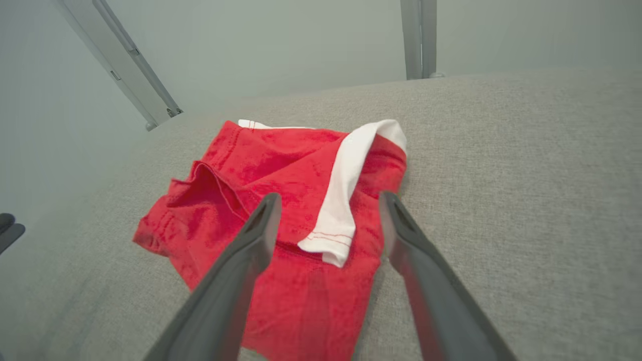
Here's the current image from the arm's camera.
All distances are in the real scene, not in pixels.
the spot at pixel [61, 345] to the spot at pixel [62, 95] dist	911mm
Distance (the spot at pixel [179, 292], the garment at [296, 200])	122mm
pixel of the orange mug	Not in the image
